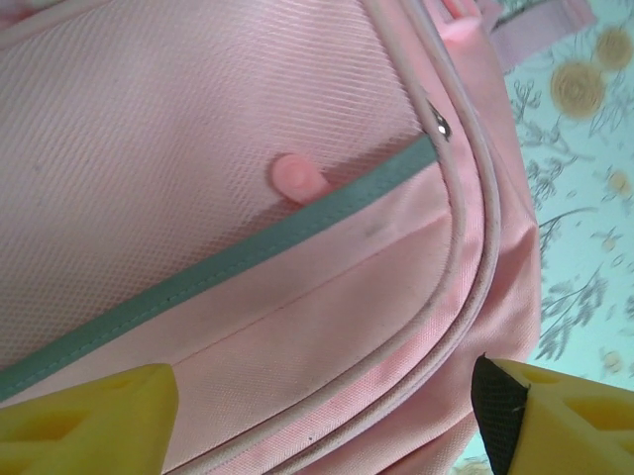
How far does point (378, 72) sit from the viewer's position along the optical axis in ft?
0.419

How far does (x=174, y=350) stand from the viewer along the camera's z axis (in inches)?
4.81

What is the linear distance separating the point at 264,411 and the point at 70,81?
12.0 centimetres

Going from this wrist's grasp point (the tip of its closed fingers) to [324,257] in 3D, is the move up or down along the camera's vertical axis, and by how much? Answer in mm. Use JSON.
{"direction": "up", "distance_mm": 28}

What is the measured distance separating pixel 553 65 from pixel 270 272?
0.240 meters

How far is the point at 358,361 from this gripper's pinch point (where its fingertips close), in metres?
0.034

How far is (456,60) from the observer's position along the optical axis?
16.9 centimetres

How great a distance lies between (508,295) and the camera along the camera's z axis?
0.144m

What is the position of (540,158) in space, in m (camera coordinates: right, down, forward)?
(0.140, -0.050, 0.243)

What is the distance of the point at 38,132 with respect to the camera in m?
0.115

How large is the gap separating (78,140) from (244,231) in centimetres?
5.7

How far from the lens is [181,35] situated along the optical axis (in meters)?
0.117

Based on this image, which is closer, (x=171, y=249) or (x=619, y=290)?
(x=171, y=249)

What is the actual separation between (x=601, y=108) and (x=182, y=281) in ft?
0.922

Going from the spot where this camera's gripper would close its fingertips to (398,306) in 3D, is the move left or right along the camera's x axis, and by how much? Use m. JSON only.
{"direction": "right", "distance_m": 0.024}

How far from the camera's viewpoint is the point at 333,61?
0.126 meters

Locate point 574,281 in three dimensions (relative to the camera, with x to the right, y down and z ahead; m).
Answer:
(0.162, 0.028, 0.243)

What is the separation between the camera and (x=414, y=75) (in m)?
0.131

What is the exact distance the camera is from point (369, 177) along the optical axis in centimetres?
12.3

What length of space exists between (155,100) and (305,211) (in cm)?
5.7

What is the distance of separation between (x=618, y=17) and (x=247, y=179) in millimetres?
288

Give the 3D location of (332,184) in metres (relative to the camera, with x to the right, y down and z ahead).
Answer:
(0.004, -0.018, 0.129)

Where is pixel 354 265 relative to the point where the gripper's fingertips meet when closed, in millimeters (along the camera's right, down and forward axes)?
(9, -25, 33)

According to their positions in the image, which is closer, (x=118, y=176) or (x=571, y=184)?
(x=118, y=176)
